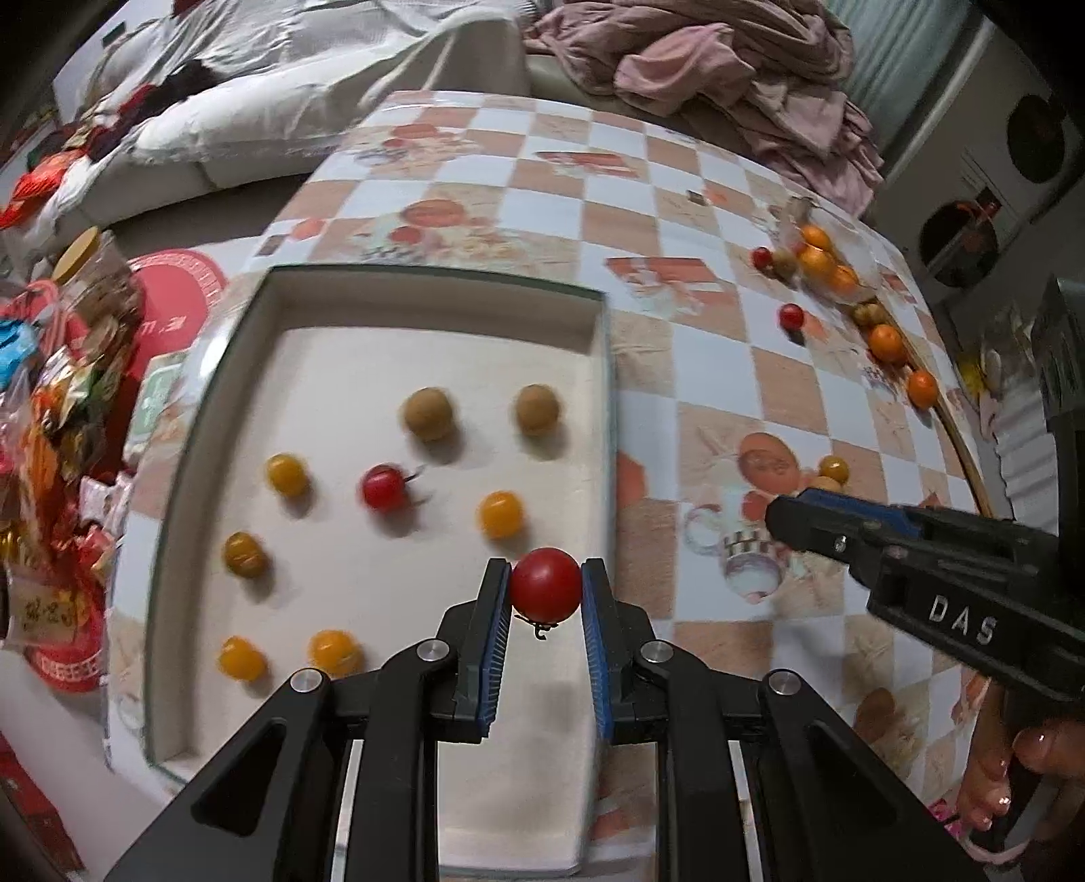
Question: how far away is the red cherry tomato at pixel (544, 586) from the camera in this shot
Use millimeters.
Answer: Close to 110 mm.

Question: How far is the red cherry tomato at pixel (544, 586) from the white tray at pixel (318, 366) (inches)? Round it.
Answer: Best guess: 7 in.

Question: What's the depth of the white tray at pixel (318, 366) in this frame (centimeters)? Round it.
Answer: 21 cm or so.

